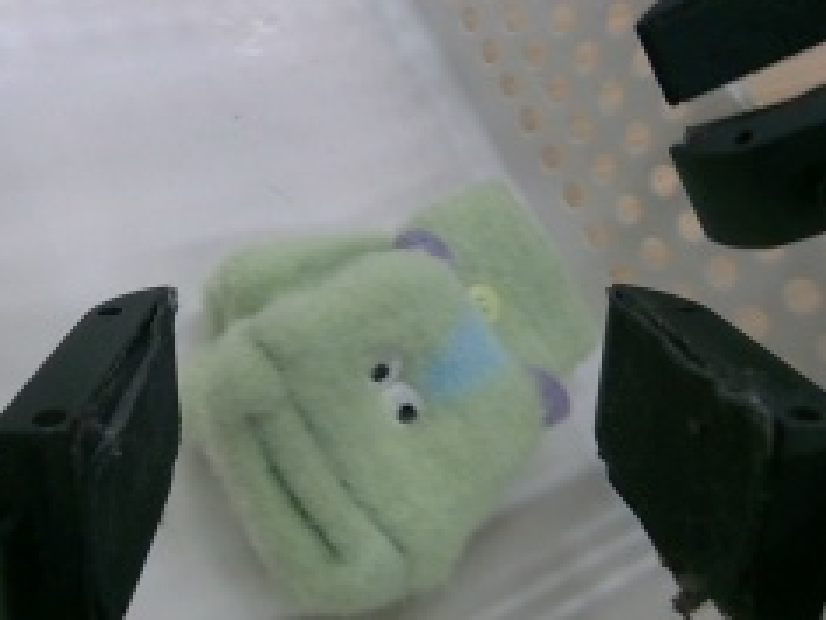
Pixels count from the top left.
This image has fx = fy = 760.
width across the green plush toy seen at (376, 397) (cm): 8
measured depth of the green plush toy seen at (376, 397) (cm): 17
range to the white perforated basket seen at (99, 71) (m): 0.24
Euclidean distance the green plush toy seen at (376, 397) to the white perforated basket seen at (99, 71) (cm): 14
